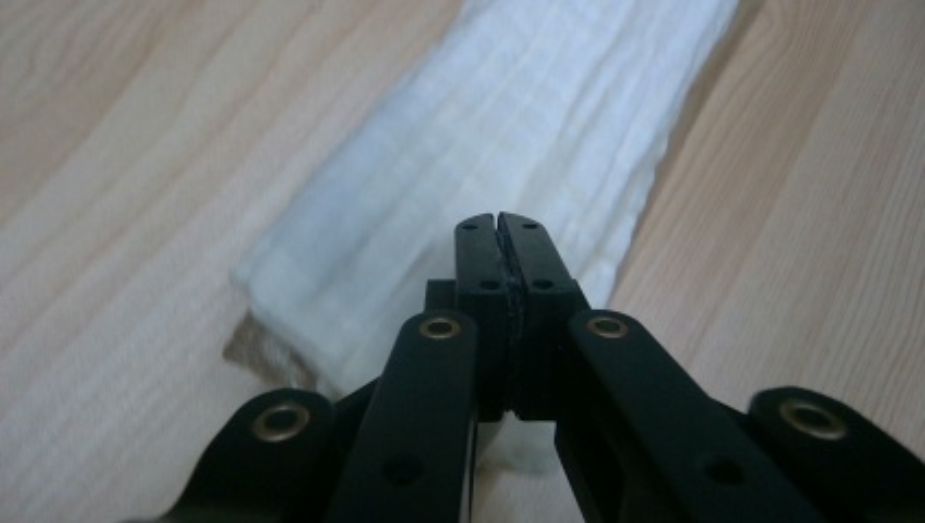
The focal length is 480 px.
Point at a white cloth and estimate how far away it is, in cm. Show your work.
Location: (522, 127)
Opposite edges: (404, 83), (616, 270)
Size in pixels = √((616 − 404)² + (270 − 83)²) = 283 px
Actual size ≈ 8.3 cm
Depth = focal length × actual size / size in pixels = 480 × 8.3 / 283 = 14.1 cm
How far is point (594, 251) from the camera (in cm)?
13.0
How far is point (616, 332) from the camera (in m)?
0.077
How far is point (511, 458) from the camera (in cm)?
10.8
